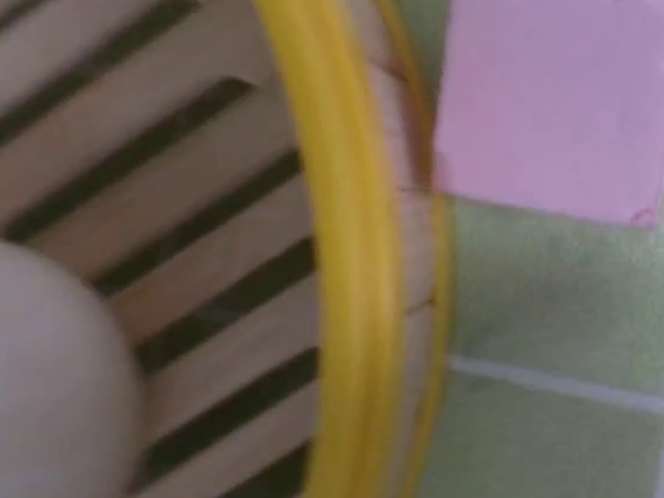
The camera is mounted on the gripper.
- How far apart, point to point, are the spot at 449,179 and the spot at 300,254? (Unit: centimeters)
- Looks like 3.5 centimeters.
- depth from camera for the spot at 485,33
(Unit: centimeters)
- Depth: 16.9 centimeters.
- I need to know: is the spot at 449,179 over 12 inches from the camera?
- No.
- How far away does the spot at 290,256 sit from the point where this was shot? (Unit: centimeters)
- Estimated at 19.7 centimeters.
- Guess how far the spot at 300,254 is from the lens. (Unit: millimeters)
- Maybe 196 millimeters.
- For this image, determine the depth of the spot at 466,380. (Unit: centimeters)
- 20.9 centimeters or so.
